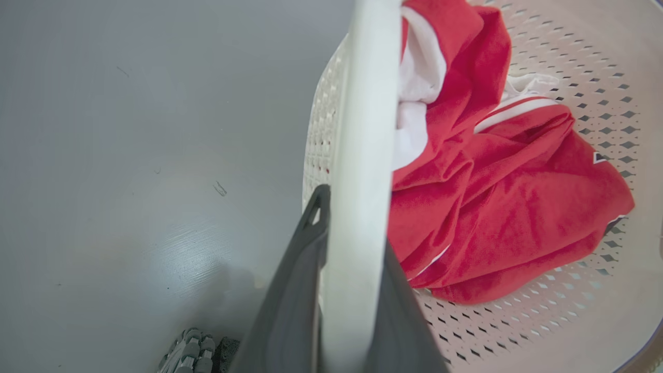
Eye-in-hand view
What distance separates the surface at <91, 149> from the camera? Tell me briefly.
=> 0.165m.
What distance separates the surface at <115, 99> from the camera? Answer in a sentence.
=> It's roughly 0.165m from the lens.
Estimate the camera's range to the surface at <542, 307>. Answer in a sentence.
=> The surface at <542, 307> sits about 0.198m away.
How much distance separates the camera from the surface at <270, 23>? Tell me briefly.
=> 0.189m or so.
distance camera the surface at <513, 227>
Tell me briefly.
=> 0.185m from the camera.
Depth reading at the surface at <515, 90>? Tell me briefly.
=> 0.195m, roughly.
